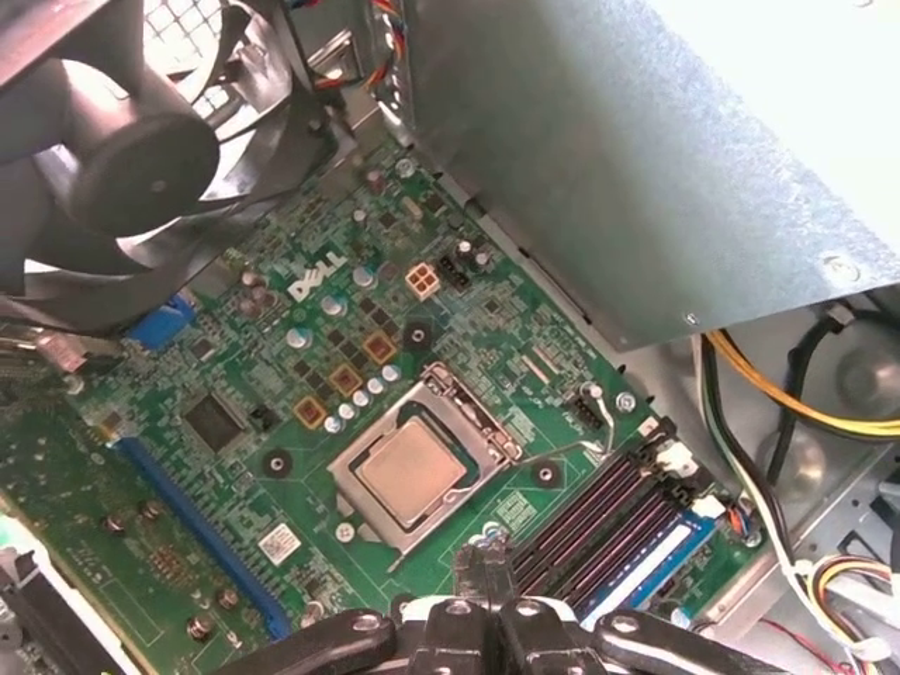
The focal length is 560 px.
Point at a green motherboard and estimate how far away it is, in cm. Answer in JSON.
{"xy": [370, 287], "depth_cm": 23.0}
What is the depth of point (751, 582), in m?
0.224
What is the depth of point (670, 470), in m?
0.212
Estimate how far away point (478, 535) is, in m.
0.220
